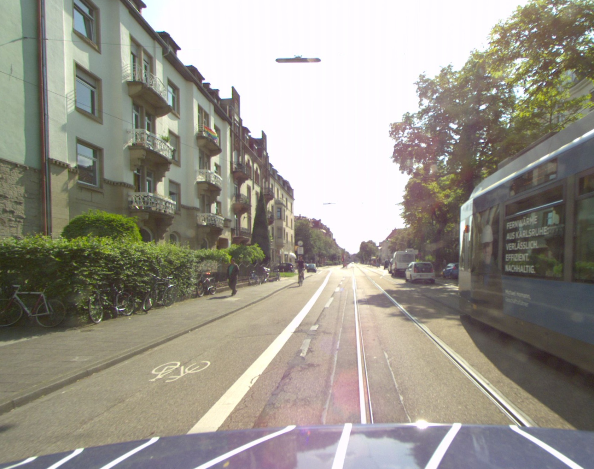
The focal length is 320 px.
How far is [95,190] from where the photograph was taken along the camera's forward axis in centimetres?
1776

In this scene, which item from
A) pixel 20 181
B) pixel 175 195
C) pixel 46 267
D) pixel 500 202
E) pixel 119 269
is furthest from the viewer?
pixel 175 195

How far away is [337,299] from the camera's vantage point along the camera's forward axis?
13.7m

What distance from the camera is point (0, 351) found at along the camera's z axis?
6876mm

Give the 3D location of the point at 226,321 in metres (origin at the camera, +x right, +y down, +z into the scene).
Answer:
(-1.97, 2.59, 9.70)

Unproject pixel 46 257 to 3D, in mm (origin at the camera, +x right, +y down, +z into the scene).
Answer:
(-5758, 603, 8654)

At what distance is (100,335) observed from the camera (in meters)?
8.14

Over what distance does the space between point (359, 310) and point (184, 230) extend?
1881 cm

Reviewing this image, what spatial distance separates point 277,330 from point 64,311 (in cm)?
486

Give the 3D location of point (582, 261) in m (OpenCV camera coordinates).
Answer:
(3.11, 0.28, 3.04)

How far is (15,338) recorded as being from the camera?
25.9ft

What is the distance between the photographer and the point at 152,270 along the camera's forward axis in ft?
36.5

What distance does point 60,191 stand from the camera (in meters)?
15.6

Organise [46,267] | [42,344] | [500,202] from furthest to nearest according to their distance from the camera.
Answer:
[46,267], [42,344], [500,202]

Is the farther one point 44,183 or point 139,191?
point 139,191

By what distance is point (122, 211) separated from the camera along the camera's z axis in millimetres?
19016

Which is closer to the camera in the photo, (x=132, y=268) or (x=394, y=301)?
(x=132, y=268)

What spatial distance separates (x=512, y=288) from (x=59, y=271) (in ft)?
31.7

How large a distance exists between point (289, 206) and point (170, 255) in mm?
54038

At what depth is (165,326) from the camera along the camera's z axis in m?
9.06

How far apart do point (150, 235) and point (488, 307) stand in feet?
66.8

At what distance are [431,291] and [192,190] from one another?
1946cm

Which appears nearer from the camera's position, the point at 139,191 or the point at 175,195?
the point at 139,191
